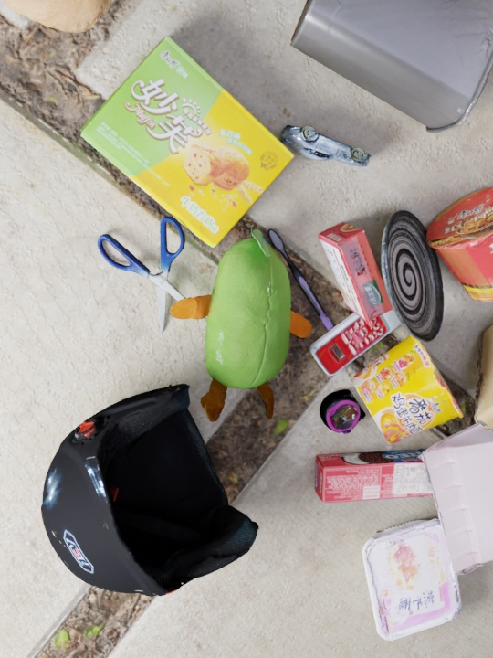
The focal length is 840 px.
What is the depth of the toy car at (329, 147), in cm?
108.5
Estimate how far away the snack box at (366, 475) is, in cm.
121.9
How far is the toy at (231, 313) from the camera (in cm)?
108.3
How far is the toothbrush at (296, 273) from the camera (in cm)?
114.4
